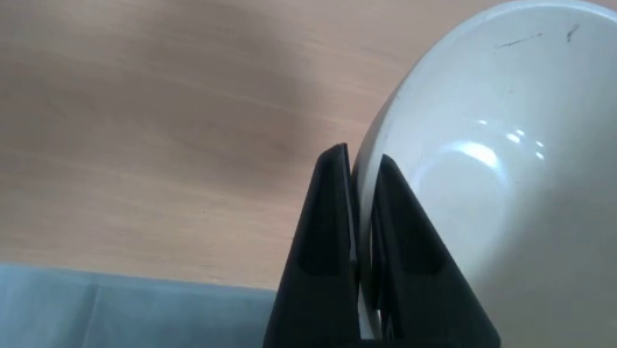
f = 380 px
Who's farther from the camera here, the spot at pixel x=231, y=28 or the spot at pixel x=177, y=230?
The spot at pixel x=231, y=28.
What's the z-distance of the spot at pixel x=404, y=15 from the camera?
About 14.9 inches.
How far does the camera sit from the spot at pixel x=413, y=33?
About 14.9 inches.
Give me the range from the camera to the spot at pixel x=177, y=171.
About 11.5 inches.
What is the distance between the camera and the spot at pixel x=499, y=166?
About 6.5 inches.
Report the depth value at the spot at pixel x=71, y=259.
About 10.3 inches.
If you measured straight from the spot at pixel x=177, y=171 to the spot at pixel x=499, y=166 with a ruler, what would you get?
About 8.7 inches.
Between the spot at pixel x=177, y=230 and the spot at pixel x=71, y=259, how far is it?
About 2.7 inches.
